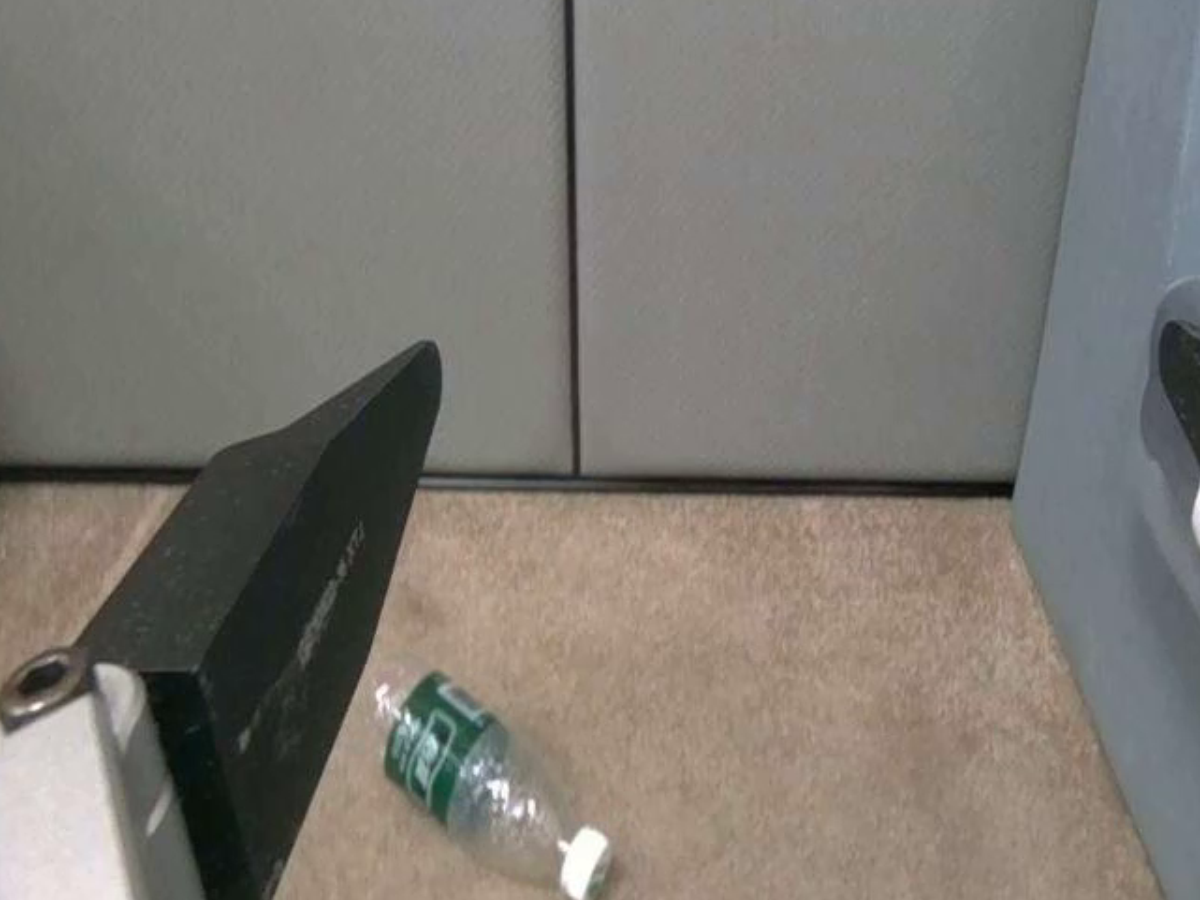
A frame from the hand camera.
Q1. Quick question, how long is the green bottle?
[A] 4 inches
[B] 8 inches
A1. [B] 8 inches

